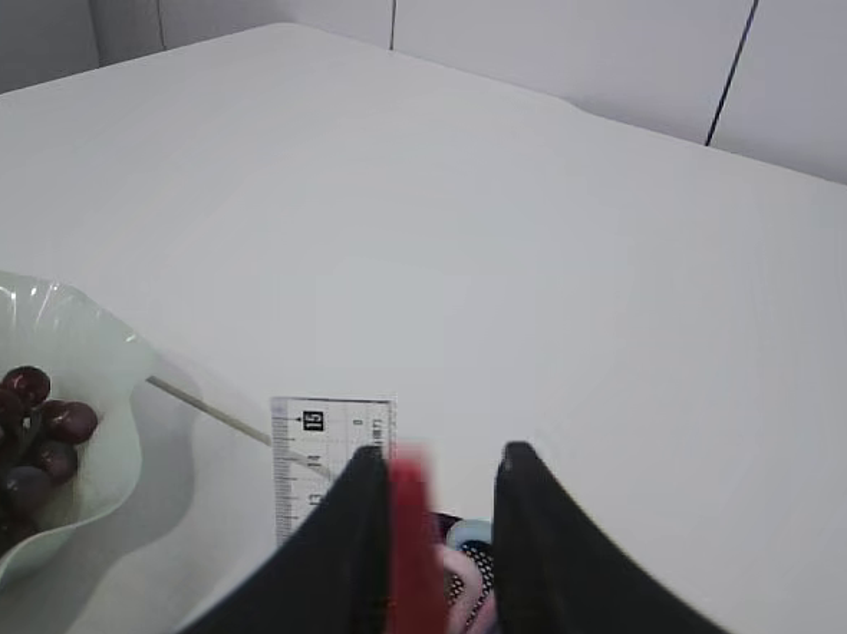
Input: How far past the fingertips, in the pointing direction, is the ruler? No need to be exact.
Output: around 5 centimetres
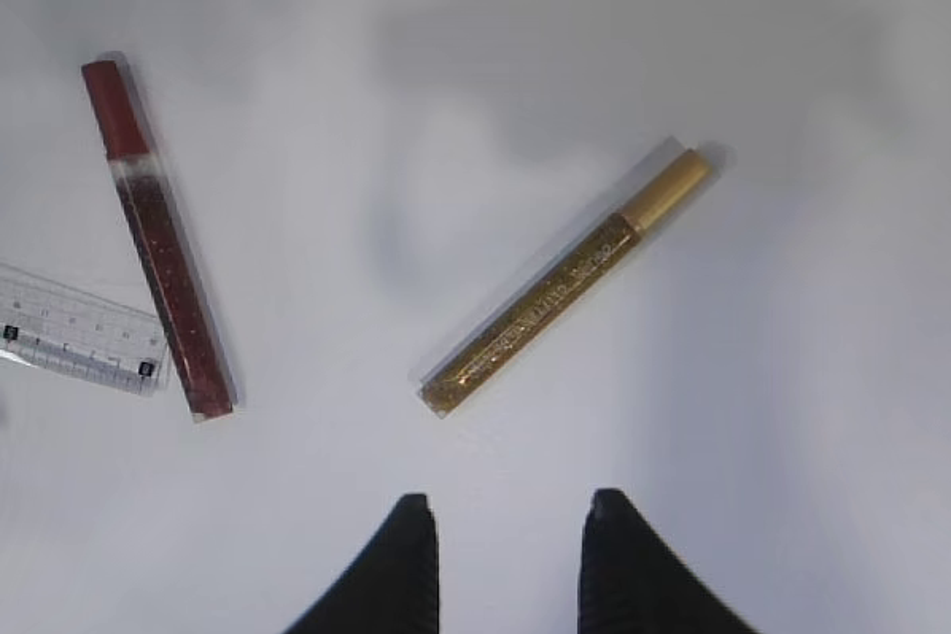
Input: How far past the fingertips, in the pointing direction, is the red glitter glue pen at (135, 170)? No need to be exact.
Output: around 19 centimetres
